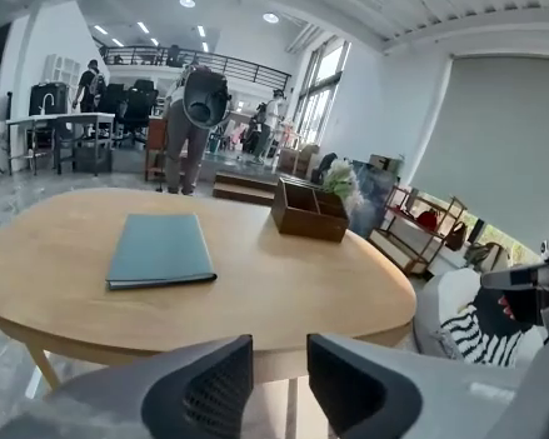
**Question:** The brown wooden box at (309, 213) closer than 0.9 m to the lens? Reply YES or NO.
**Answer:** YES

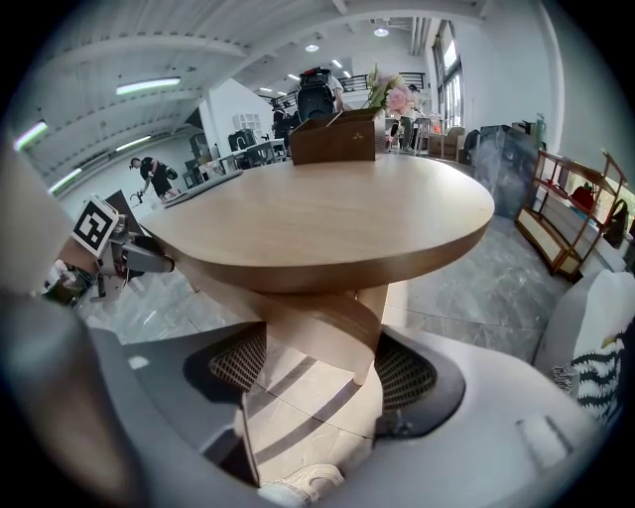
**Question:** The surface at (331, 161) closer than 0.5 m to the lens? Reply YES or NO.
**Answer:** YES

